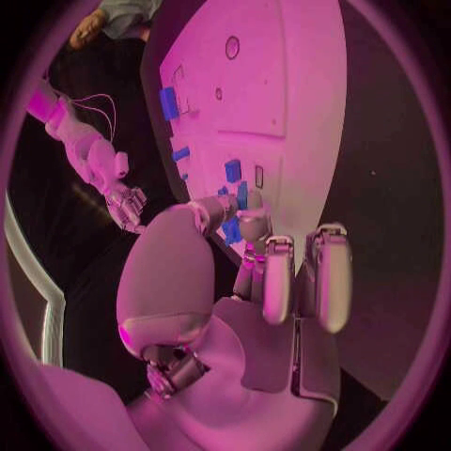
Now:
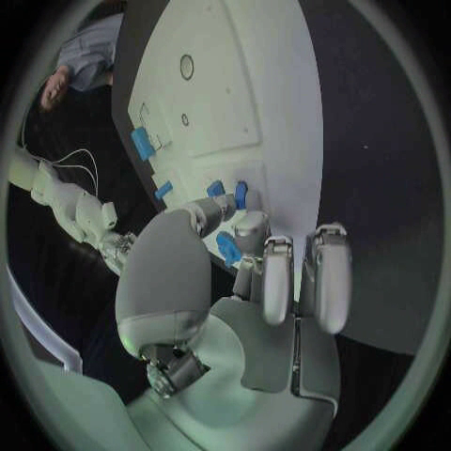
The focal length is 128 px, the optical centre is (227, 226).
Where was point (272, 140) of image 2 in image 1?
[294, 138]
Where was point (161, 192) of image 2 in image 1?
[177, 155]
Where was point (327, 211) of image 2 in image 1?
[329, 218]
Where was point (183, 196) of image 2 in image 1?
[198, 166]
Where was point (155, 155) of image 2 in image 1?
[179, 118]
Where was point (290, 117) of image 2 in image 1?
[314, 125]
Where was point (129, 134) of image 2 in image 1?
[156, 92]
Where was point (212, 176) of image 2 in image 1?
[232, 154]
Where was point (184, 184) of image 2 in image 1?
[202, 154]
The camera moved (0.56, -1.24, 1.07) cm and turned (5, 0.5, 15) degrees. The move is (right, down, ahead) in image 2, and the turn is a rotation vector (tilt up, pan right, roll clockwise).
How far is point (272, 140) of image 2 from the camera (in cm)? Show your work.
In image 1: (294, 138)
Lens distortion: too large to triangulate
Depth ≈ 9.3 cm
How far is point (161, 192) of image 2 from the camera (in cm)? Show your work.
In image 1: (177, 155)
Lens distortion: too large to triangulate
Depth ≈ 23.2 cm
